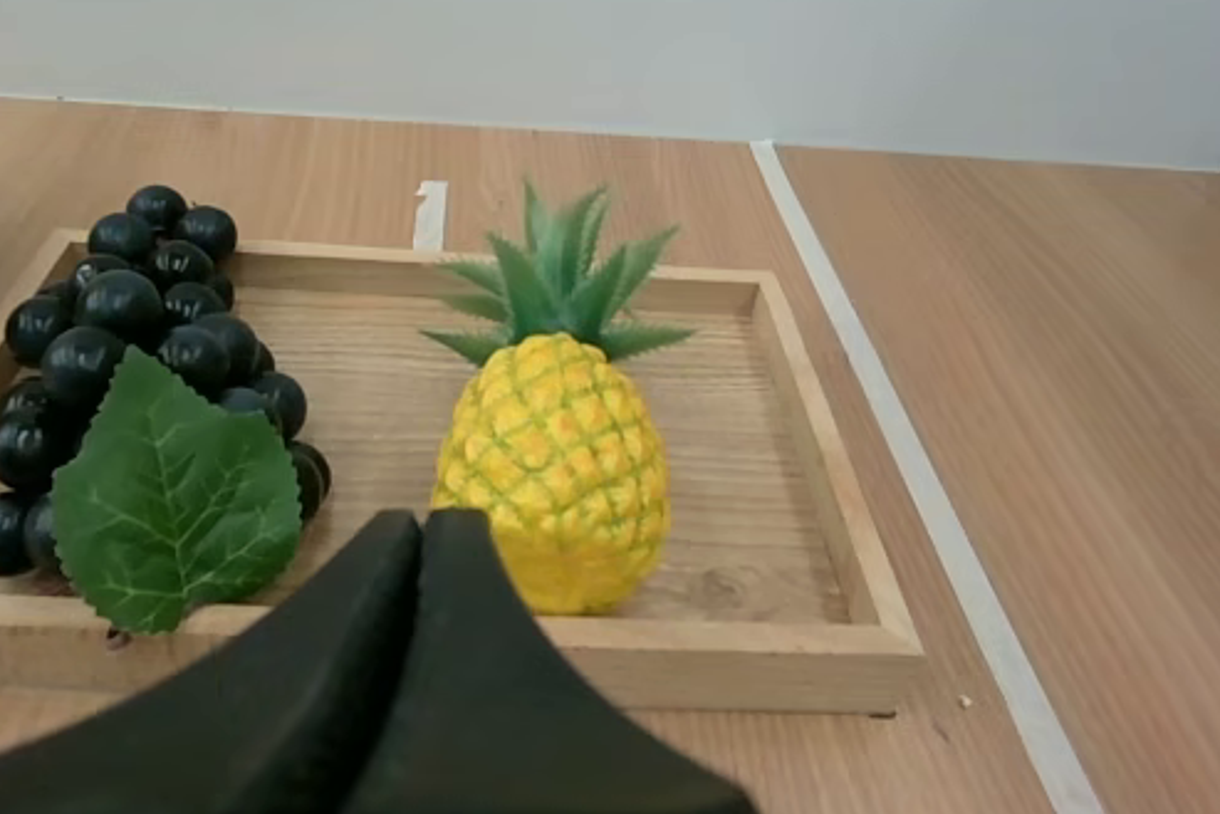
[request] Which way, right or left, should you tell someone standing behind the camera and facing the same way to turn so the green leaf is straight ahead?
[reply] Left.
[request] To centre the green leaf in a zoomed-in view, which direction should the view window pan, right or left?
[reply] Left.
